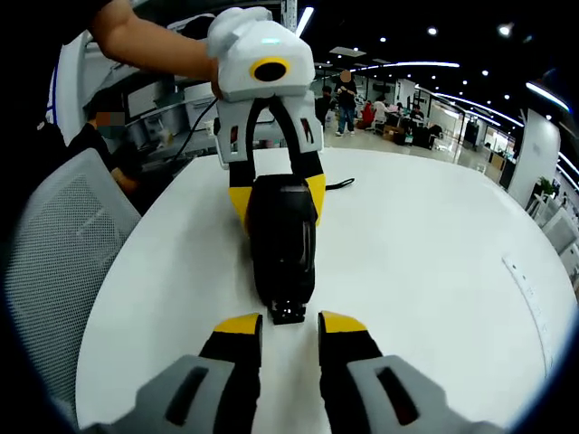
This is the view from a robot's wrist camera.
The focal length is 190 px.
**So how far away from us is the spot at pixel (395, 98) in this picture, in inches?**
Roughly 158.9 in.

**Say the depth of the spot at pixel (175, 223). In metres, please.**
Roughly 0.228 m.

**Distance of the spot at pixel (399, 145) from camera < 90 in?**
No.

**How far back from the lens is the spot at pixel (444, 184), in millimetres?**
Roughly 351 mm.

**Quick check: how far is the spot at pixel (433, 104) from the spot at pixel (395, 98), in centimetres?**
Roughly 116.5 cm.

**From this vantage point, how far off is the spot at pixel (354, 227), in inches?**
Roughly 8.9 in.

